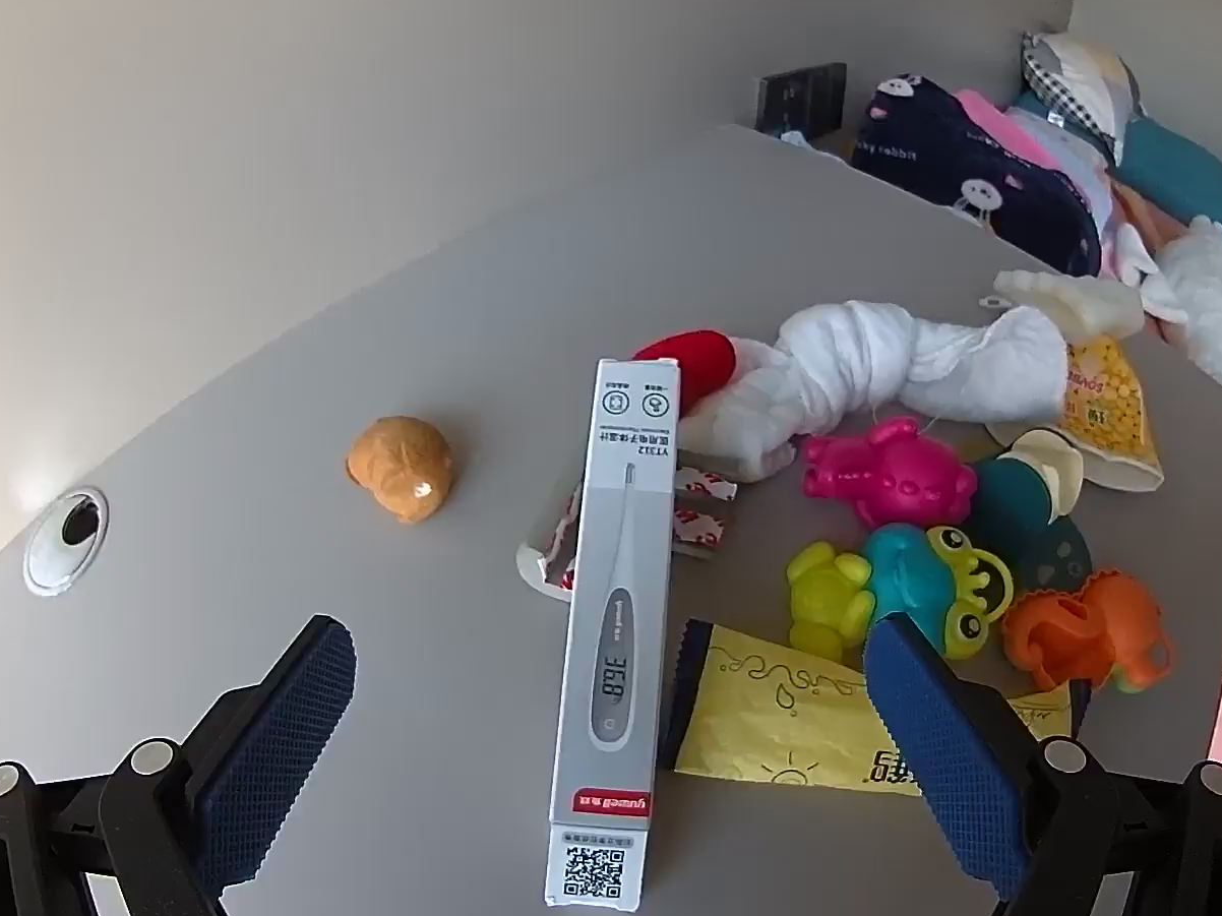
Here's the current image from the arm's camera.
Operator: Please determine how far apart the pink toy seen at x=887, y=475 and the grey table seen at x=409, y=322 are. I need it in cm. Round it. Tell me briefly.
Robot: About 25 centimeters apart.
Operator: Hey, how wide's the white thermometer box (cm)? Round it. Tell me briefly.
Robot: 3 centimeters
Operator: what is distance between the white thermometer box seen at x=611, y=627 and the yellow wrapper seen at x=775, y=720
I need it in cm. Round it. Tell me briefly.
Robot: Roughly 6 centimeters in a straight line.
